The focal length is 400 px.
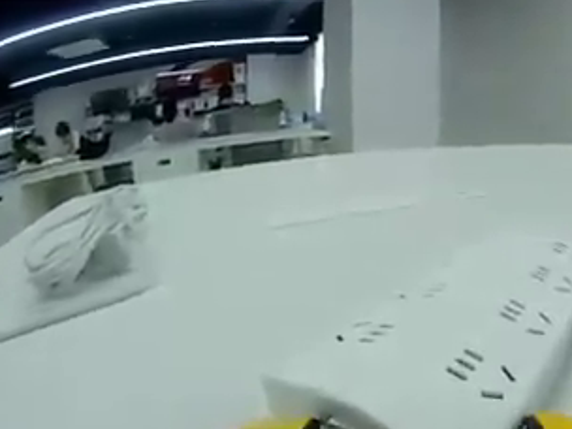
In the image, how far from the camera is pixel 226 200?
0.591 m

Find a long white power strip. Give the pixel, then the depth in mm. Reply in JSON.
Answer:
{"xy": [471, 347], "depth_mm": 115}

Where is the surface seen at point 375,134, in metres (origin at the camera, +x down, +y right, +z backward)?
(-0.571, 0.617, -2.747)

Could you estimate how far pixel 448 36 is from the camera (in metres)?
3.499

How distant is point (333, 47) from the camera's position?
2.866 m

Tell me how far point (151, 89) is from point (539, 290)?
18.500 ft

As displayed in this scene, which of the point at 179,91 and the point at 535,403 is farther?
the point at 179,91

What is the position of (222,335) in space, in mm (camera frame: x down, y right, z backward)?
(68, -39, -223)

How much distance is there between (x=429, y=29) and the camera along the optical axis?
8.679ft

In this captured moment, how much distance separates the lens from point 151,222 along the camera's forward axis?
512 mm

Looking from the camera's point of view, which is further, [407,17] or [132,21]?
[132,21]

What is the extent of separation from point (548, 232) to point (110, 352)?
374 mm

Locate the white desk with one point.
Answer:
(59, 422)

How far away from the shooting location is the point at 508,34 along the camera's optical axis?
8.842 ft

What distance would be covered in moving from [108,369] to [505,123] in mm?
3412

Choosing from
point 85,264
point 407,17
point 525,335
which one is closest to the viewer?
point 525,335

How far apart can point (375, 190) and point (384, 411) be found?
18.56 inches

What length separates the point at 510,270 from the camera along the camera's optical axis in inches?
6.28

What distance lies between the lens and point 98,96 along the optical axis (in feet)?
16.379
